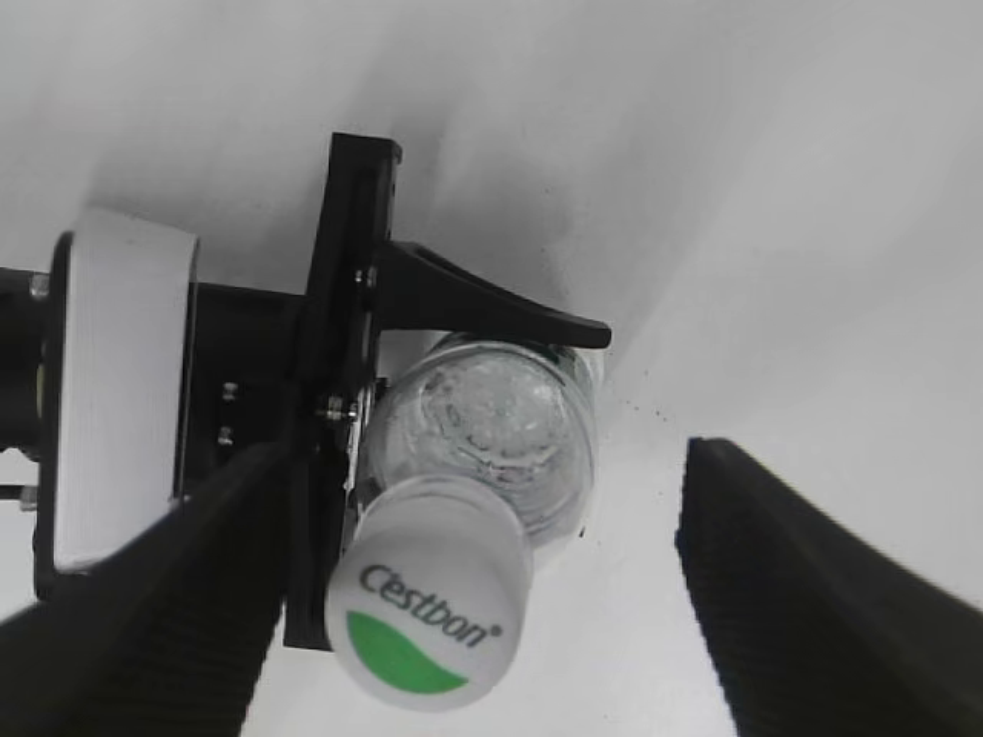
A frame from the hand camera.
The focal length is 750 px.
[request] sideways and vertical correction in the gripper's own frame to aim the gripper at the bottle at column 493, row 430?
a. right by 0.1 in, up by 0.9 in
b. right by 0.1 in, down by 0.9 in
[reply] b. right by 0.1 in, down by 0.9 in
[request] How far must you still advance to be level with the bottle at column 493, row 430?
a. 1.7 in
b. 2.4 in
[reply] b. 2.4 in
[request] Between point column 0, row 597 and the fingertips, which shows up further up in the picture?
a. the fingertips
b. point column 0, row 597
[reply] a. the fingertips
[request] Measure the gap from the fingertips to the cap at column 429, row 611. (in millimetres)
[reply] 20 mm
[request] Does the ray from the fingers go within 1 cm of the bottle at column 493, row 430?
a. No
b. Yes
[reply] a. No
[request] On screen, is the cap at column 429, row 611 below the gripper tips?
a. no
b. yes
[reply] b. yes
